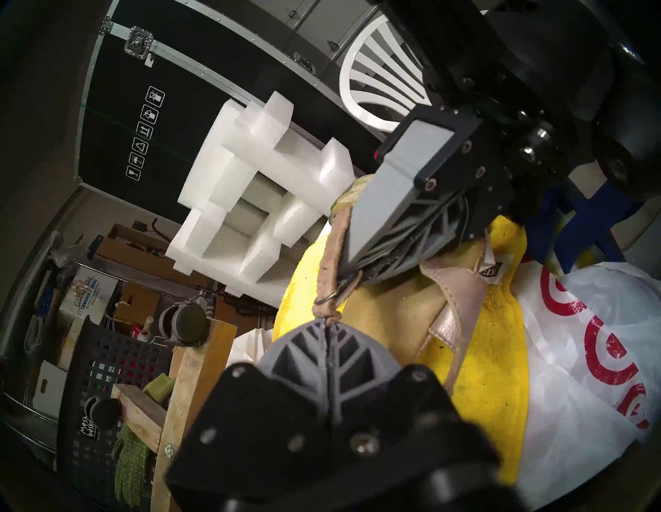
1. Is the yellow towel near 479,343 more in the foreground than the thin ankle strap near 330,264? Write 1 for yes and 0 for no.
0
2. How far is the spot at pixel 448,247 from the yellow towel near 479,343? Use m.
Roughly 0.076 m
3. Distance of the sandal near 404,314 from the lens? Use m.
Roughly 0.142 m
4. Give me the depth of the spot at pixel 269,476. Use m.
Roughly 0.045 m
5. The spot at pixel 230,170 or the spot at pixel 163,138: which one is nearer the camera?
The spot at pixel 230,170
6. Quick one: depth of the spot at pixel 362,201? Use m.
Roughly 0.117 m
